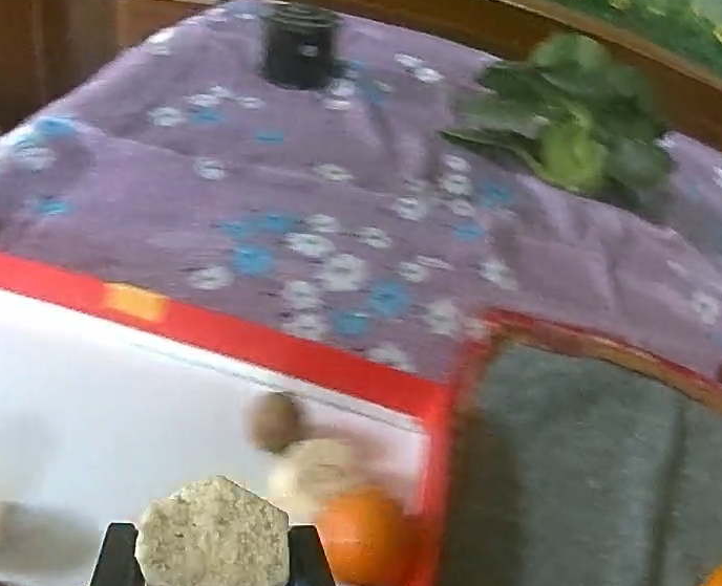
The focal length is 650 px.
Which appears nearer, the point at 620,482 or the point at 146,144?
the point at 620,482

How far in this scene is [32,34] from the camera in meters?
1.277

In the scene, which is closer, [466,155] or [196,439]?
[196,439]

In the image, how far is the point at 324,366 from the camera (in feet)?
0.855

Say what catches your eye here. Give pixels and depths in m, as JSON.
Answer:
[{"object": "leafy green vegetable", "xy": [574, 124], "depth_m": 0.451}, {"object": "purple flowered cloth", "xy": [322, 213], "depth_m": 0.379}, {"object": "dark jar", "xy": [301, 42], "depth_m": 0.499}, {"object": "pale hexagonal cake", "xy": [214, 569], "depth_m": 0.096}]

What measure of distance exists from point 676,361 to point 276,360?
0.784 feet

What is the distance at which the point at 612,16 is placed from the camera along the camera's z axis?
124.2 cm

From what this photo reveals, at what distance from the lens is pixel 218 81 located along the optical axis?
0.502m

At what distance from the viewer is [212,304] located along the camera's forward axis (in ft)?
0.986

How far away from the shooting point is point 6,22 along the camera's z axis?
4.022ft

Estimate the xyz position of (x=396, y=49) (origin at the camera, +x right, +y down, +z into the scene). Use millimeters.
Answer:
(46, -255, 649)

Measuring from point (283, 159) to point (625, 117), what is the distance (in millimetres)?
255

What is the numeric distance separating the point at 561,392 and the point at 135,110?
33.3 cm

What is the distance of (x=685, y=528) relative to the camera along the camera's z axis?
0.261 meters

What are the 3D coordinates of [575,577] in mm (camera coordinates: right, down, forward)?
(89, 105, 227)

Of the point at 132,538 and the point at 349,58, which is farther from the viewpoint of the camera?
the point at 349,58

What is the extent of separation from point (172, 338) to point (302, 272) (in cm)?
8.8

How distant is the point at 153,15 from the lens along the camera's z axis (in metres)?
1.294
